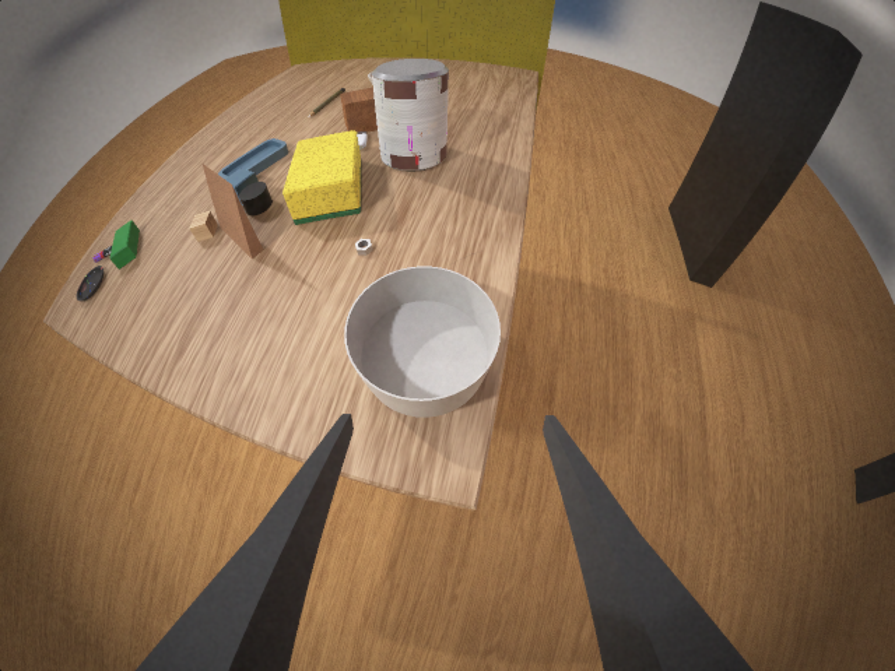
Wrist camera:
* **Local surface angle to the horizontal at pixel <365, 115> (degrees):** 90
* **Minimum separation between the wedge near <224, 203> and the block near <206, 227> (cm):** 0.6
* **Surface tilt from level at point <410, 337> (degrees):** 0
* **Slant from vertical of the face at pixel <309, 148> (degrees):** 90
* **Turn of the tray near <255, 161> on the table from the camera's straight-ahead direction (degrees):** 34
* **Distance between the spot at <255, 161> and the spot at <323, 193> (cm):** 18.5
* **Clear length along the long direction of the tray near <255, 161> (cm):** 8.1
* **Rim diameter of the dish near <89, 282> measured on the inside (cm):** 4.8
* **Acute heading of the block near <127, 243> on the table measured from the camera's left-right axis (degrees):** 57
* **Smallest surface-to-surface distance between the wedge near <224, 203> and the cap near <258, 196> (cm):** 1.7
